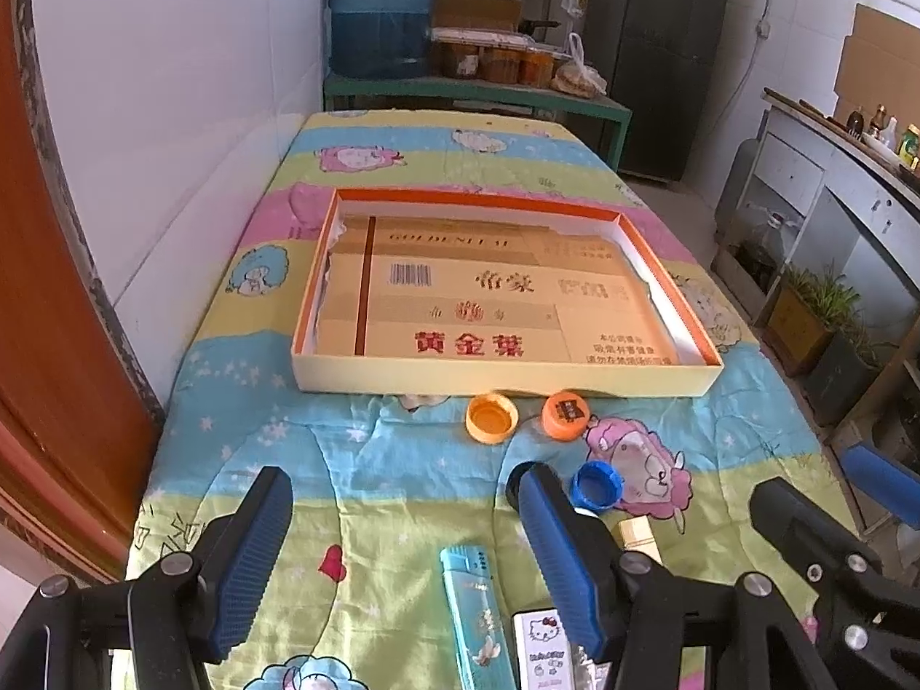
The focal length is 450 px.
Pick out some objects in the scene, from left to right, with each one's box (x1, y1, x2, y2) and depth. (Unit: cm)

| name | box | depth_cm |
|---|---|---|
| shallow cardboard box | [291, 189, 723, 397] | 29.3 |
| orange bottle cap | [465, 393, 519, 445] | 26.8 |
| orange bottle cap | [540, 391, 590, 442] | 25.9 |
| blue bottle cap | [569, 460, 624, 515] | 23.5 |
| small wooden block | [618, 517, 662, 564] | 20.0 |

